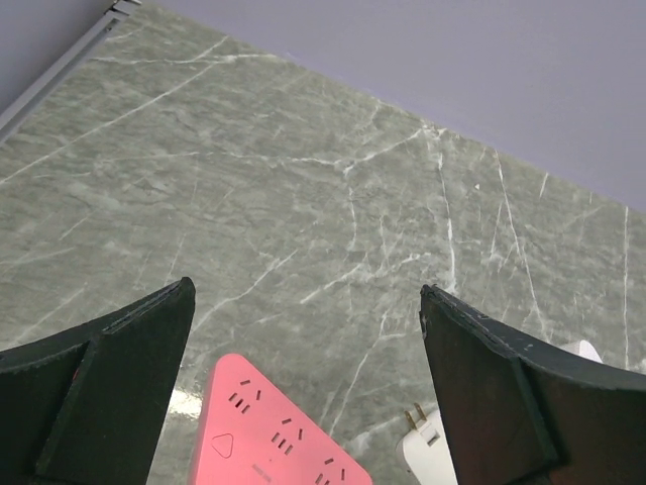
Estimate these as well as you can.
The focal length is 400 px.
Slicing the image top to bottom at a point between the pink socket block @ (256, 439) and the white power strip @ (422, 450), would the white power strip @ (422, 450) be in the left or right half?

Right.

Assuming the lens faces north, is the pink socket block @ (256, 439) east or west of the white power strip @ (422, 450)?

West.

